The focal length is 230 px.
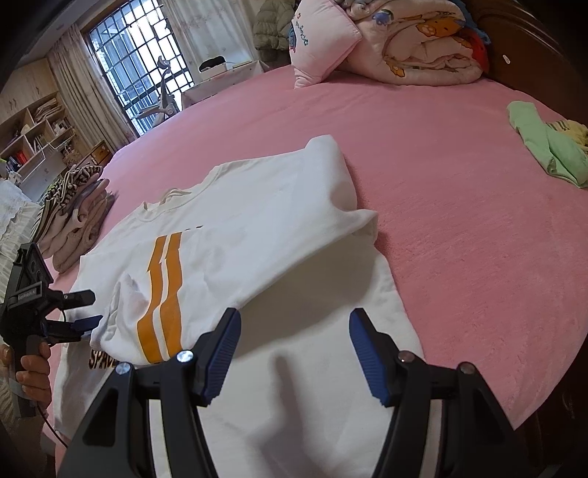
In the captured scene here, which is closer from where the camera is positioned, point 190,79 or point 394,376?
point 394,376

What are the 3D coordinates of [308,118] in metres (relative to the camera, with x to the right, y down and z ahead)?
(0.028, -0.291, 0.419)

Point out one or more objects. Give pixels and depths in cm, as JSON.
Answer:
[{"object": "sweatshirt", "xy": [257, 206], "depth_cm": 25.8}, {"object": "bed", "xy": [459, 221], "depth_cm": 17.3}]

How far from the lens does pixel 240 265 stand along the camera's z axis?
0.175 m

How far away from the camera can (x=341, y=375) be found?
0.124 m

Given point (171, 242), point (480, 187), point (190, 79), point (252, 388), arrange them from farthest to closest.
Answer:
point (190, 79) > point (171, 242) > point (480, 187) > point (252, 388)

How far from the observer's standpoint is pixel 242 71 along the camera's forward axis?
1265 mm

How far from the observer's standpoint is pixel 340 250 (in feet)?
0.566

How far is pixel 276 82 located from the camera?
795 mm

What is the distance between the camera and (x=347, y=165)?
0.891 ft

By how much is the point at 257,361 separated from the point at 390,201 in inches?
7.61

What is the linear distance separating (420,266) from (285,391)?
5.40 inches

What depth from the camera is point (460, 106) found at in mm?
353

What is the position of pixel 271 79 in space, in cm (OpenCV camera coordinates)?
(-12.1, -87.9, 88.4)

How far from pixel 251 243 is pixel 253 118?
472 mm

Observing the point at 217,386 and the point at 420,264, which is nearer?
the point at 217,386

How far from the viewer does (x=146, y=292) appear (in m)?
0.210
